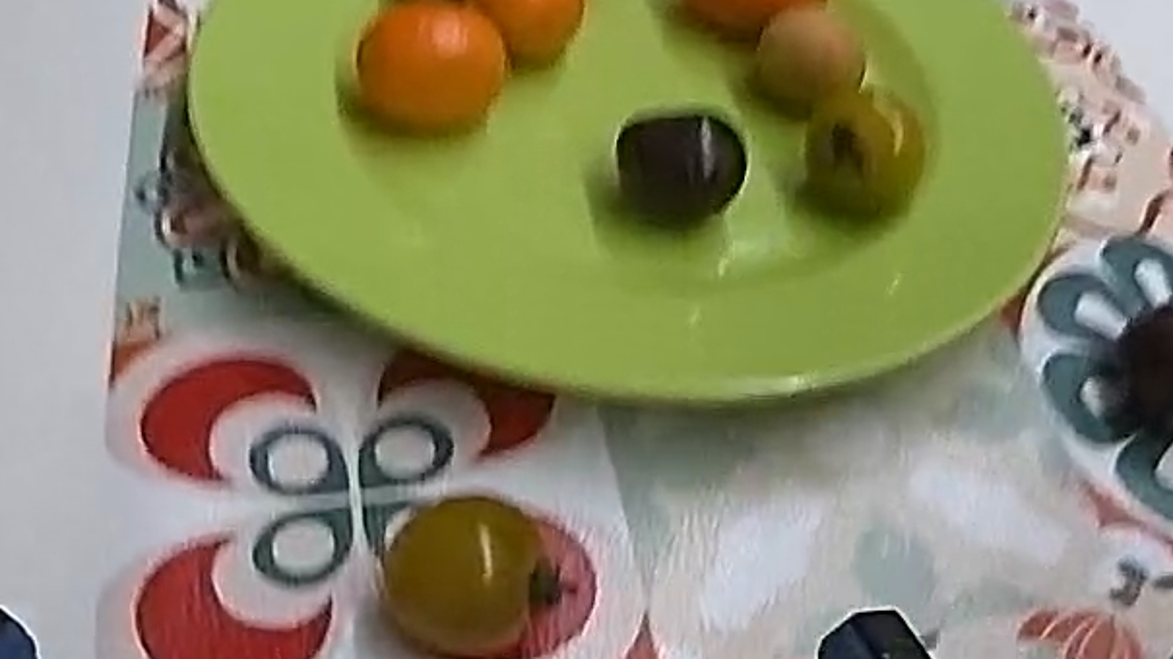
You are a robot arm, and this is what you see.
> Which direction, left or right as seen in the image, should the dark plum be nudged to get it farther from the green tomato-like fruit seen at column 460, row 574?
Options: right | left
right
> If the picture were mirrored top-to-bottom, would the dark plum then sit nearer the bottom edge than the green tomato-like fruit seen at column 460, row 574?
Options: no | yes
yes
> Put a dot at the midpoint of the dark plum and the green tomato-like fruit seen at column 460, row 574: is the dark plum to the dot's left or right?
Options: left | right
right
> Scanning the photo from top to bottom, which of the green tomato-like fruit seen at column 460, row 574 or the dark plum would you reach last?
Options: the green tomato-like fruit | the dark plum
the green tomato-like fruit
